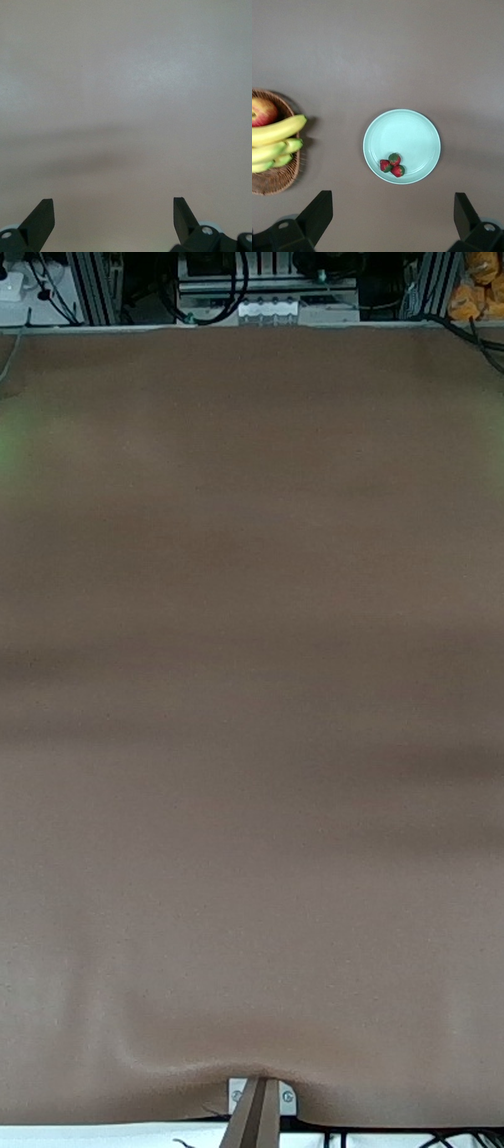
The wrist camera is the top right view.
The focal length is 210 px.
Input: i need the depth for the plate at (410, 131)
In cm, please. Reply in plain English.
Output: From the lens, the plate at (410, 131) is about 54.7 centimeters away.
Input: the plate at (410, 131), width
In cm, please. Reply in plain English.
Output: The plate at (410, 131) has a width of 19.9 centimeters.
